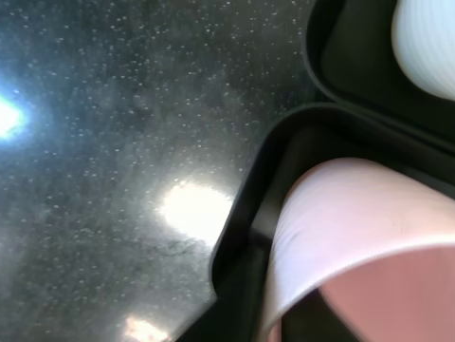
- If the hand keeps moving straight where it points, how far until the fingertips are level with the black tray near (404, 128)? Report lengths in cm. A rough figure will do.
= 6
- How far must I translate sideways so my jaws align with the black tray near (404, 128)? Report lengths in cm. A rough figure will do.
= 6 to the right
- Looking through the wrist camera, do I go up or down to face the black tray near (404, 128) head-on?
= up
